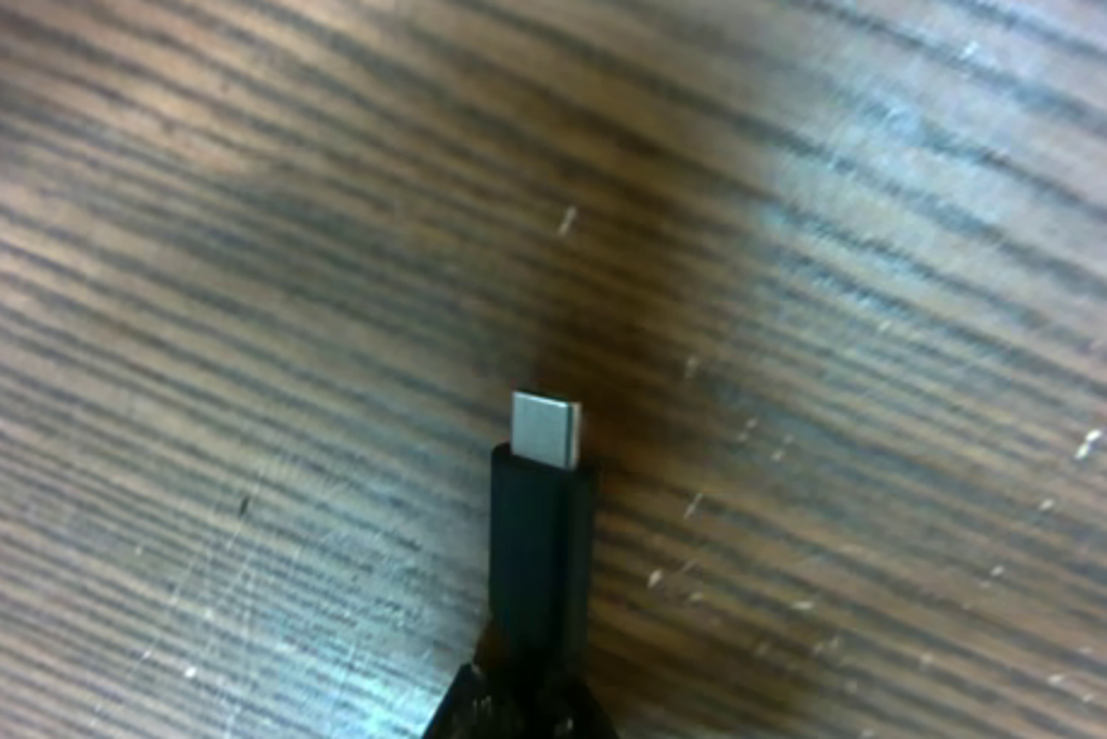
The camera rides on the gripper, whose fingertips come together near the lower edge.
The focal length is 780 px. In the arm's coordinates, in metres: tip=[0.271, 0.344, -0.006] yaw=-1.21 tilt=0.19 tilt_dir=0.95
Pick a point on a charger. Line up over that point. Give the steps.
Charger: pixel (537, 559)
Spot straight below the gripper: (542, 694)
Offset right in the image ≈ 0.001 m
Offset up in the image ≈ 0.021 m
Image right, in the arm's axes = (cos(yaw), sin(yaw)) = (cos(-1.21), sin(-1.21)) = (0.353, -0.936)
Image up, in the arm's axes = (-sin(yaw), cos(yaw)) = (0.936, 0.353)
Move = offset right * image right + offset up * image up = 0.001 * (0.353, -0.936) + 0.021 * (0.936, 0.353) = (0.020, 0.006) m
Goal = tip + move = (0.271, 0.344) + (0.020, 0.006) = (0.291, 0.350) m
Length of the move = sqrt(0.020^2 + 0.006^2) = 0.021 m
Lined up already (within 0.02 m)? 0.021 >= 0.02, so no
